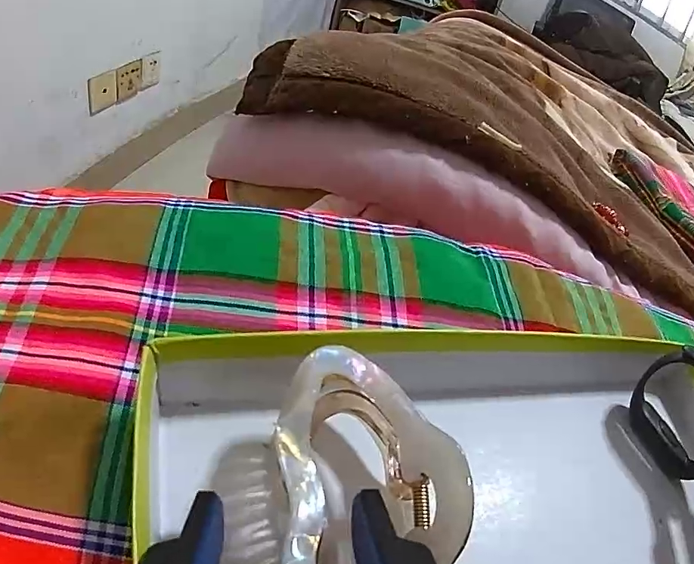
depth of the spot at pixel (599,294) About 0.262 meters.
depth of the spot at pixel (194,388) About 0.141 meters.
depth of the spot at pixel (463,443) About 0.164 meters.
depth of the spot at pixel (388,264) About 0.222 meters.
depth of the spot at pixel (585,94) About 0.867 meters.
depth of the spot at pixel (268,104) About 0.374 meters.
